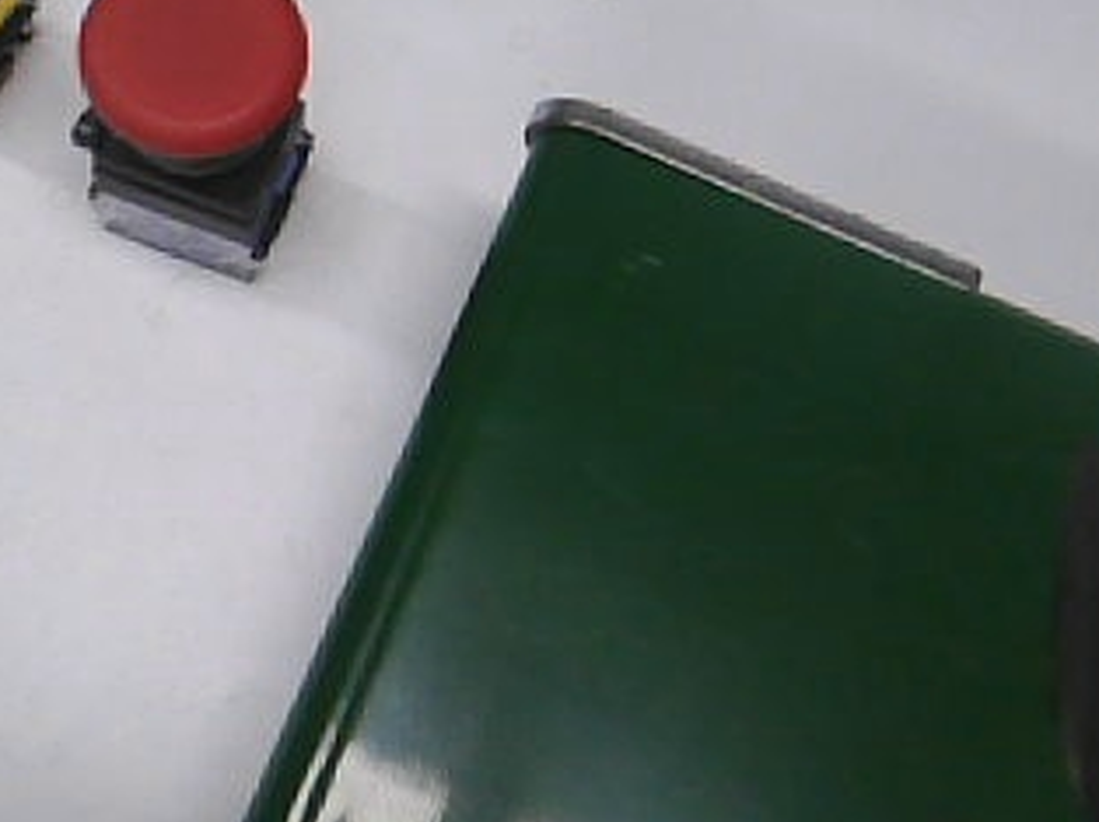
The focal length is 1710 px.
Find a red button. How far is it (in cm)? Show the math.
Location: (194, 36)
Edge pixels: (78, 54), (306, 54)
Apparent span = 306 − 78 = 228 px
Physical span ≈ 3.7 cm
Depth = focal length × physical span / apparent span = 1710 × 3.7 / 228 = 27.8 cm
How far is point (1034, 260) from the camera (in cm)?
37.3
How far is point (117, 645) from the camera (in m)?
0.321
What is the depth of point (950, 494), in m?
0.282
